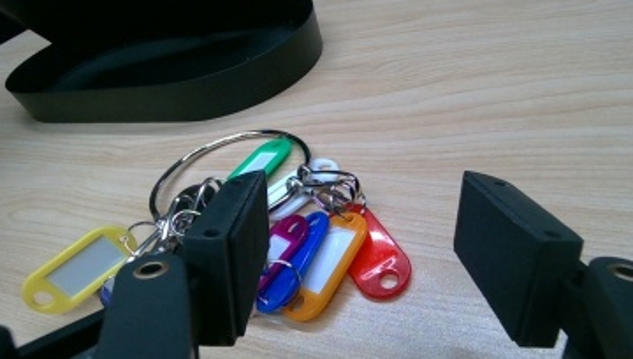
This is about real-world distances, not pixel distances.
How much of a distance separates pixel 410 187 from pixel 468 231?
79 millimetres

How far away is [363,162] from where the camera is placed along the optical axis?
193 mm

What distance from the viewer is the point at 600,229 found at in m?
0.134

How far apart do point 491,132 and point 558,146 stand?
0.098 feet

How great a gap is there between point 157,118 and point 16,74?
18.5 centimetres

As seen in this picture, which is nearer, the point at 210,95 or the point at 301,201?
the point at 301,201

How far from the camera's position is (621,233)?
5.15 inches

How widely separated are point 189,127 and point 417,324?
20.0cm

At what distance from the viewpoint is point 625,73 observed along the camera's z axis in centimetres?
19.2

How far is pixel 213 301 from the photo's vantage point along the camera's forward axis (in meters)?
0.074

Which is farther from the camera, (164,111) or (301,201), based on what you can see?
(164,111)

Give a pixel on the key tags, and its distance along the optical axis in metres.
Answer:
(312, 240), 0.149 metres

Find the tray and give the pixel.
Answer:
(178, 81)

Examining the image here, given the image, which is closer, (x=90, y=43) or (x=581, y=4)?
(x=581, y=4)

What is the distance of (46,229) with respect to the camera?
0.219m

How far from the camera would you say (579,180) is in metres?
0.152

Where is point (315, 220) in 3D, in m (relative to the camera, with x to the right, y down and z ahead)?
(0.000, 0.018, 0.162)

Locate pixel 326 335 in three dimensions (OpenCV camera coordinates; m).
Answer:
(0.003, 0.054, 0.132)

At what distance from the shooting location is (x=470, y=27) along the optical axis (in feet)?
0.883
